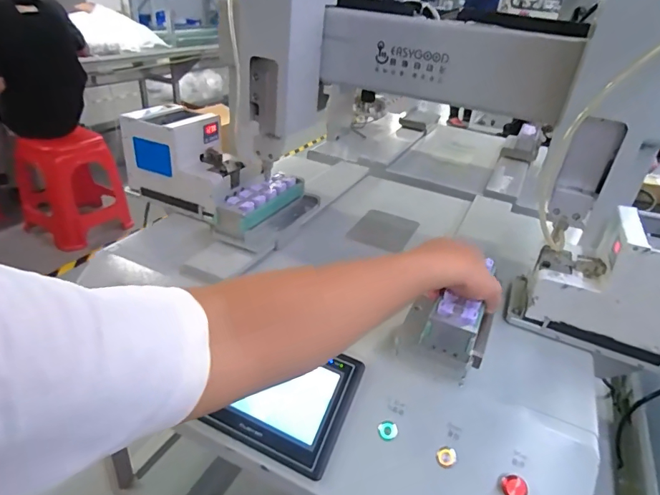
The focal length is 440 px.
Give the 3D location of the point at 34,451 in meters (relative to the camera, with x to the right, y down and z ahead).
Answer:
(-0.155, 0.107, 0.228)

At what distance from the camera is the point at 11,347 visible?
208 millimetres

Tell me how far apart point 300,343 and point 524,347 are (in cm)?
36.7

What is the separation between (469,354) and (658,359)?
0.276 metres

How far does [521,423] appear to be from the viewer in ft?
1.587

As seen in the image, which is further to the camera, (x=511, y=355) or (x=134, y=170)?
(x=134, y=170)

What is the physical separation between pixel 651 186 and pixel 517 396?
1.151 meters

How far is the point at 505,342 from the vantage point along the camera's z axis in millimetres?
583

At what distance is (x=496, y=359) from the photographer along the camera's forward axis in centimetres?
55.0

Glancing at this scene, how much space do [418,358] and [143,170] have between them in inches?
23.85

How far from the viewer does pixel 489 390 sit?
51.1cm

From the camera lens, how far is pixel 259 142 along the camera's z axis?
752mm

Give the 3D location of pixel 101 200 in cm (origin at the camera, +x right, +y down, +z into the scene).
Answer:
(-131.5, -27.2, 251.8)

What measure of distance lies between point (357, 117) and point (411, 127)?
18.7 centimetres

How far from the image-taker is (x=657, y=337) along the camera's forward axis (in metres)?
0.550

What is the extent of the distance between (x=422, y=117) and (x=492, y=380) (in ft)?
4.217

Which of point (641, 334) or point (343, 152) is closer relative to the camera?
point (641, 334)

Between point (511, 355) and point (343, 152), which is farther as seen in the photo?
point (343, 152)

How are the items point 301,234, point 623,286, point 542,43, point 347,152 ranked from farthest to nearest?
point 347,152 → point 301,234 → point 542,43 → point 623,286

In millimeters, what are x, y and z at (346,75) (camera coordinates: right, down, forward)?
(27, -292, 748)

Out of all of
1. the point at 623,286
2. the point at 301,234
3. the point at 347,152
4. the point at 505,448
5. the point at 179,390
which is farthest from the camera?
the point at 347,152

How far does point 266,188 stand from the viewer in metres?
0.755

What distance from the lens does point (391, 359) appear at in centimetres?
54.5
